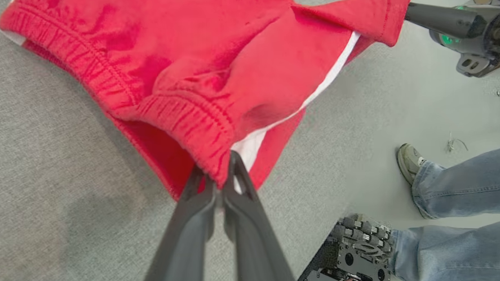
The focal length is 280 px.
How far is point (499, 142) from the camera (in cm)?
142.2
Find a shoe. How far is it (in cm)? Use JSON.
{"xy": [408, 161], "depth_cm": 96.0}
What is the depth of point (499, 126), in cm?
147.7
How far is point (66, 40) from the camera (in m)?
0.16
